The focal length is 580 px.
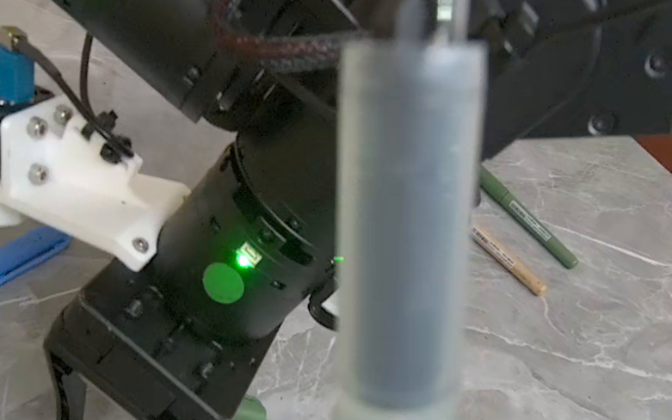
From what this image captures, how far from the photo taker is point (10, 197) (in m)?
0.216

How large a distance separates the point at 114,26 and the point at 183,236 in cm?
6.9

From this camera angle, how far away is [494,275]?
437 millimetres

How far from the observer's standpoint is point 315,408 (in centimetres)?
32.1

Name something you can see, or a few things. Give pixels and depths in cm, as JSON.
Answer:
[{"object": "tan pen", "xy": [509, 259], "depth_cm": 44.5}]

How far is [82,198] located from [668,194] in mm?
579

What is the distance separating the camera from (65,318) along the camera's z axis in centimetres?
20.1

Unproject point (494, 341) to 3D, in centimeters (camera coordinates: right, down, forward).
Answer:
(11.2, 8.8, 39.2)

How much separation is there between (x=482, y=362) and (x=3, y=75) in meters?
0.301

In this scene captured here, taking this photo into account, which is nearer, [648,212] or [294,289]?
[294,289]

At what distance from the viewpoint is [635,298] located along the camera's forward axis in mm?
468

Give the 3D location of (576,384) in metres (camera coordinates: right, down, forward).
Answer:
(0.170, 0.116, 0.386)

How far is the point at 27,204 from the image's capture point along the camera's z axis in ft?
0.717

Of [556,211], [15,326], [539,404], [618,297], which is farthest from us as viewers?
[556,211]

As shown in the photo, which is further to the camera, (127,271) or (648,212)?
(648,212)

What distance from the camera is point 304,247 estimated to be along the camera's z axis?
7.59 inches

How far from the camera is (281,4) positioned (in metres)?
0.157
